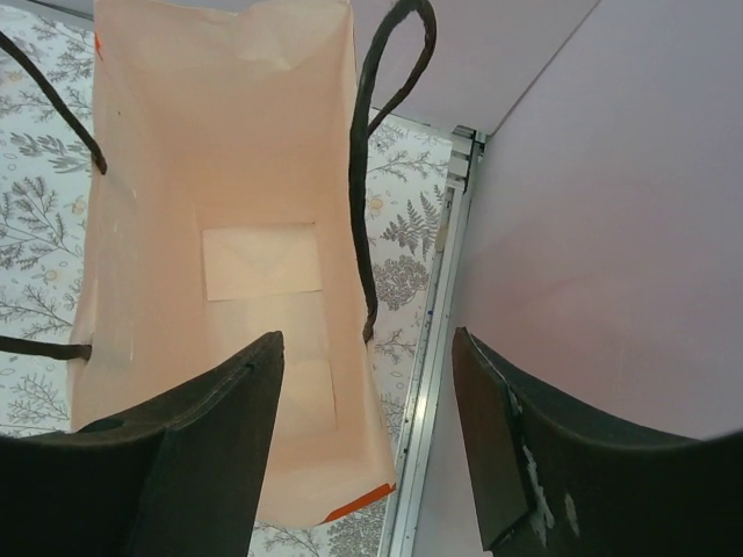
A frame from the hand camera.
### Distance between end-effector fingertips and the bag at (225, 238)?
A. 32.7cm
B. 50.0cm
A.

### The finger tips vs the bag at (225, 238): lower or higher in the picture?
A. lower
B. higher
A.

